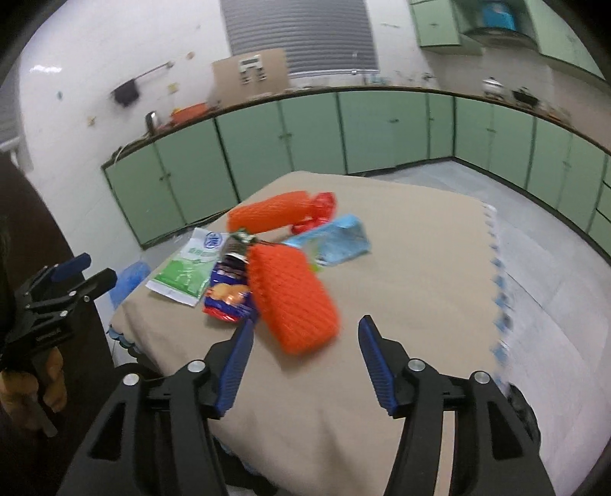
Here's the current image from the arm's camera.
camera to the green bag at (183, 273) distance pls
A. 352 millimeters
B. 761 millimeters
A

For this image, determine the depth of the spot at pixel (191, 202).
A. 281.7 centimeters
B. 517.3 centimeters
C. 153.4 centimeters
C

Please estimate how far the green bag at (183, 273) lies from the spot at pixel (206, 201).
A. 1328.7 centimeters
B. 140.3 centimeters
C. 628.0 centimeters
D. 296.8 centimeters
B

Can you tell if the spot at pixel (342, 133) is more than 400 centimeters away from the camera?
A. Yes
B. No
B

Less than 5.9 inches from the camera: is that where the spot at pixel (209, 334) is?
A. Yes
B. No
B

